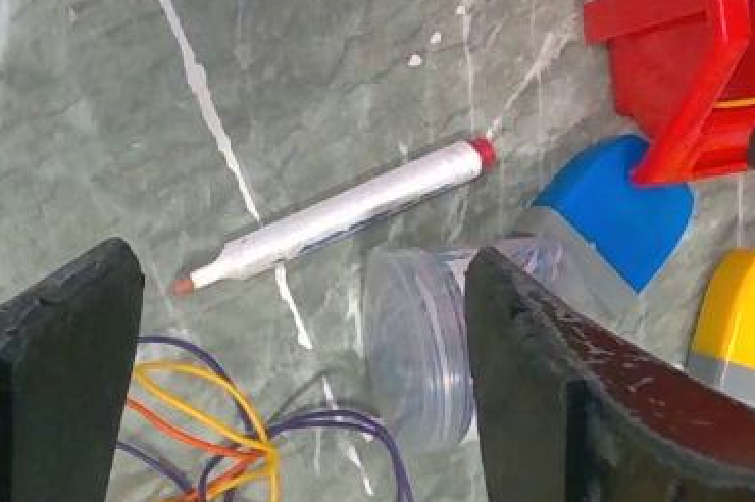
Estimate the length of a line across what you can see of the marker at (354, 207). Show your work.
Physical size ≈ 11.2 cm
Opposite edges: (173, 287), (495, 147)
Apparent size = √((495 − 173)² + (287 − 147)²) = 351 px
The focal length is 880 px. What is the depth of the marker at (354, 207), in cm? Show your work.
Depth = focal length × physical size ÷ apparent size = 880 × 11.2 ÷ 351 = 28.1 cm
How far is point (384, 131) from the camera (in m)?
0.293
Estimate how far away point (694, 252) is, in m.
0.316
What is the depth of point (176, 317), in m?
0.276
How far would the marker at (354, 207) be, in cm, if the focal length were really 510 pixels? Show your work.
Depth = focal length × physical size ÷ apparent size = 510 × 11.2 ÷ 351 = 16.3 cm
